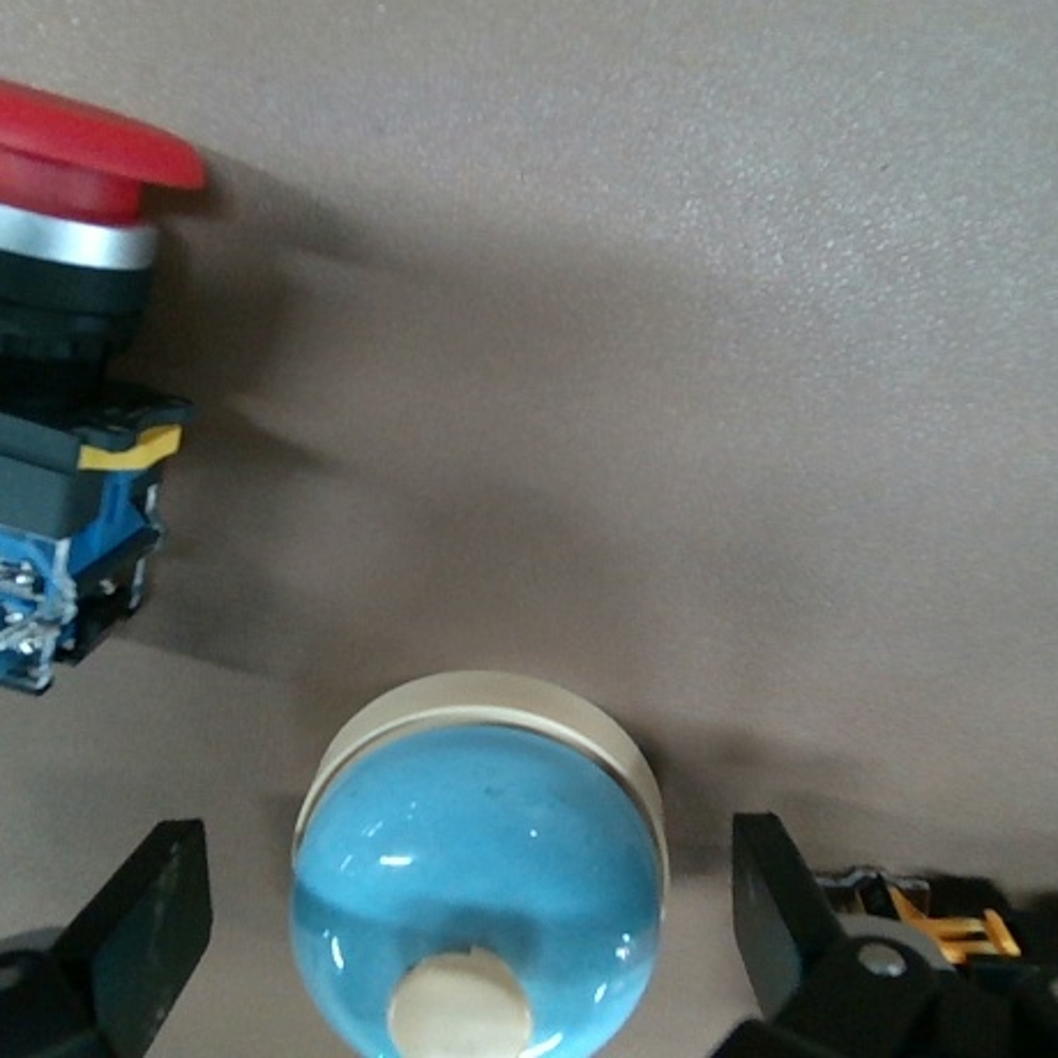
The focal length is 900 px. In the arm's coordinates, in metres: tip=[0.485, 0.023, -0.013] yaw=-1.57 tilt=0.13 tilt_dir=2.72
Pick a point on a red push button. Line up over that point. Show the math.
Red push button: pixel (5, 390)
Going straight down, the gripper lands at: (469, 833)
Offset right in the image ≈ -0.056 m
Offset up in the image ≈ 0.085 m
Image right, in the arm's axes = (cos(yaw), sin(yaw)) = (cos(-1.57), sin(-1.57)) = (0.001, -1.000)
Image up, in the arm's axes = (-sin(yaw), cos(yaw)) = (1.000, 0.001)
Move = offset right × image right + offset up × image up = -0.056 × (0.001, -1.000) + 0.085 × (1.000, 0.001) = (0.085, 0.056) m
Target = tip + move = (0.485, 0.023) + (0.085, 0.056) = (0.570, 0.079) m
Distance to move = √(0.085² + 0.056²) = 0.102 m
Lined up to begin with (within 0.02 m)? 0.102 ≥ 0.02, so no
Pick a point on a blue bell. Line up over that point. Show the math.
Blue bell: pixel (478, 874)
Going straight down, the gripper lands at: (469, 833)
Offset right in the image ≈ 0.006 m
Offset up in the image ≈ 0.018 m (as if seen from straight overhead; perspective puts the point's pixel below the landing spot)
Image right, in the arm's axes = (cos(yaw), sin(yaw)) = (cos(-1.57), sin(-1.57)) = (0.001, -1.000)
Image up, in the arm's axes = (-sin(yaw), cos(yaw)) = (1.000, 0.001)
Move = offset right × image right + offset up × image up = 0.006 × (0.001, -1.000) + 0.018 × (1.000, 0.001) = (0.018, -0.006) m
Target = tip + move = (0.485, 0.023) + (0.018, -0.006) = (0.503, 0.017) m
Distance to move = √(0.018² + (-0.006)²) = 0.019 m
Lined up to begin with (within 0.02 m)? 0.019 < 0.02, so yes
